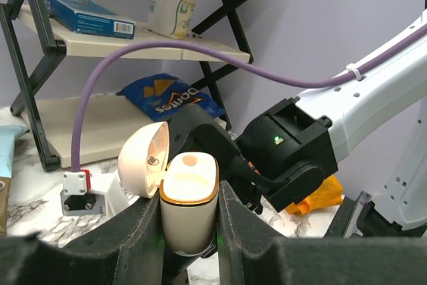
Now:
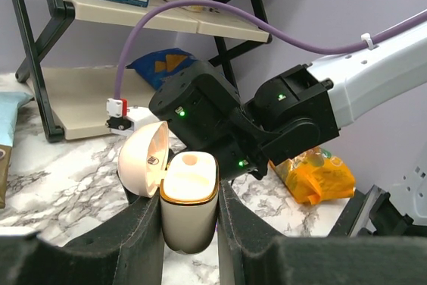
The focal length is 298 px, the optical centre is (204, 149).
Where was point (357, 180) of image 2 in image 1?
[345, 187]
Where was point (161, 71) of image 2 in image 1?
[150, 96]
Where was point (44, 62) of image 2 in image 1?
[37, 95]
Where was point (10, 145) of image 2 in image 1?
[9, 176]
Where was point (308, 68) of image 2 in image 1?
moved
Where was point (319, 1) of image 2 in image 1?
[294, 22]
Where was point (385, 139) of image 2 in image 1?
[368, 147]
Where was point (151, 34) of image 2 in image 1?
[139, 63]
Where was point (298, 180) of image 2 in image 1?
hidden
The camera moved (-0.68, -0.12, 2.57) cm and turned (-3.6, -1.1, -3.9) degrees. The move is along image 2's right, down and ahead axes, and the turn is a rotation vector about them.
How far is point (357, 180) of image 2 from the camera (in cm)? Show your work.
In image 1: (345, 187)
Lens distortion: small
Without the rotation = (345, 187) rotated by (3.6, 1.1, 3.9) degrees = (349, 178)
Shift in x = 349 - 357 = -8 px, too small to triangulate
Estimated depth ~ 76.6 cm
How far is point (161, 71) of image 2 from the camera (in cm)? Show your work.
In image 1: (150, 96)
Lens distortion: small
Without the rotation = (150, 96) rotated by (3.6, 1.1, 3.9) degrees = (160, 73)
Shift in y = 73 - 71 = 2 px, too small to triangulate
Estimated depth ~ 79.1 cm
